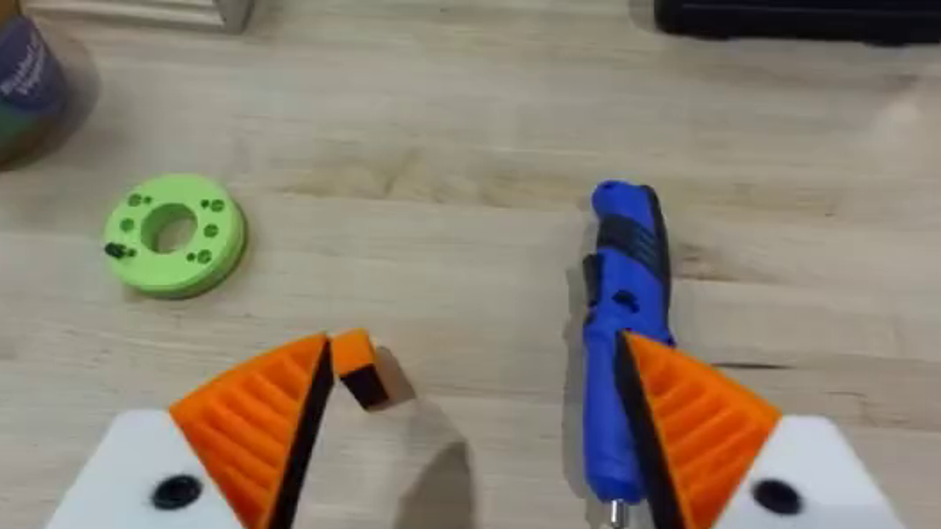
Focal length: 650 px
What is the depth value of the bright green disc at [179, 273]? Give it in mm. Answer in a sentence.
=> Looking through the camera, the bright green disc at [179, 273] is about 423 mm away.
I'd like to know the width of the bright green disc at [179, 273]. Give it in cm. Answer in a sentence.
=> In reality, the bright green disc at [179, 273] is 8.8 cm wide.
